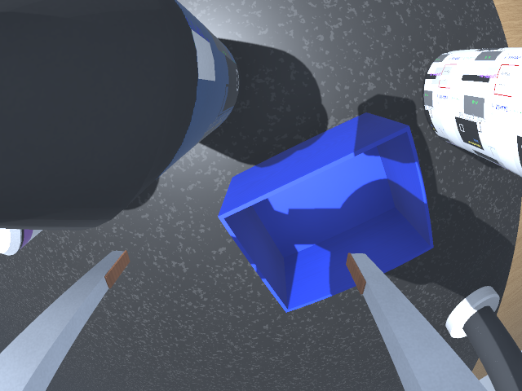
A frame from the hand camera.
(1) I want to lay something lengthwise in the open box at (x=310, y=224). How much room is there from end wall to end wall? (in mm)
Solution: 100
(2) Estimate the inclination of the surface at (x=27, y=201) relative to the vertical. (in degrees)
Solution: 31
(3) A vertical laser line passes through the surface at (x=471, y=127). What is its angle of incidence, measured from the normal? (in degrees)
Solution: 90
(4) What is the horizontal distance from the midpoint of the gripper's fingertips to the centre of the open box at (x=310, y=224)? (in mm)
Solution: 55
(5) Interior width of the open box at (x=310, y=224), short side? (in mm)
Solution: 77
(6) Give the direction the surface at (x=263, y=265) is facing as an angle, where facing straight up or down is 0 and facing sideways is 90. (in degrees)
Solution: 90
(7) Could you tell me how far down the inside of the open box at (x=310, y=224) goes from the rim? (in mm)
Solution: 56
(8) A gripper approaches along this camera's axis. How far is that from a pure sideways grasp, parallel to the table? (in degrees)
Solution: 66
